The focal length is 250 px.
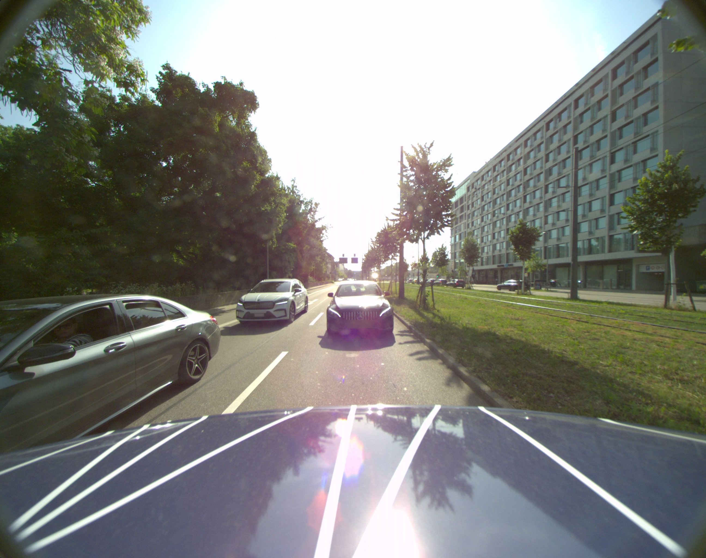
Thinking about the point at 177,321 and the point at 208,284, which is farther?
the point at 208,284

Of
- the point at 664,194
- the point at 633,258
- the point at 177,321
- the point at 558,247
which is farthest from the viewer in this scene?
the point at 558,247

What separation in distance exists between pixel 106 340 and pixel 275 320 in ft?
17.8

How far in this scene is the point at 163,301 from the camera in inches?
436

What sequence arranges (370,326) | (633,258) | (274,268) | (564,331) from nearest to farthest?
(370,326) < (564,331) < (274,268) < (633,258)

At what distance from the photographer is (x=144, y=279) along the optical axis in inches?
410

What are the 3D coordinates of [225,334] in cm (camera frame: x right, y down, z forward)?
(-408, 165, 783)

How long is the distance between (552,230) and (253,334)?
54.7 meters

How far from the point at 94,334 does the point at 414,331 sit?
249 inches

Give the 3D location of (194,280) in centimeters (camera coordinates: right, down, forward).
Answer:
(-894, -8, 1390)

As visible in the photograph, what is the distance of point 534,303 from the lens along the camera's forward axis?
13.9 metres

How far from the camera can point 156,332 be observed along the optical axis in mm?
3271

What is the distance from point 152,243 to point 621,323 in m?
18.7

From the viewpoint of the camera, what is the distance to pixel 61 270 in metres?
7.93

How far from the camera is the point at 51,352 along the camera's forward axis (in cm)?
242

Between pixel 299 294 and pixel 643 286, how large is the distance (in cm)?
4668

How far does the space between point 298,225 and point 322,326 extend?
83.5ft

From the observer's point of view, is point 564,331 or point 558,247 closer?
point 564,331

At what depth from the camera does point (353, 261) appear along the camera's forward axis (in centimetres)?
6588

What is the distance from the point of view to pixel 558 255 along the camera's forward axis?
43032mm

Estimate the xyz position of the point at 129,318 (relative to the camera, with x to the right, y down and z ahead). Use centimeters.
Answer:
(-283, 46, 313)

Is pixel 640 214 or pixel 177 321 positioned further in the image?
pixel 640 214

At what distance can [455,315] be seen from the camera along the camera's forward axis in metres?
9.95
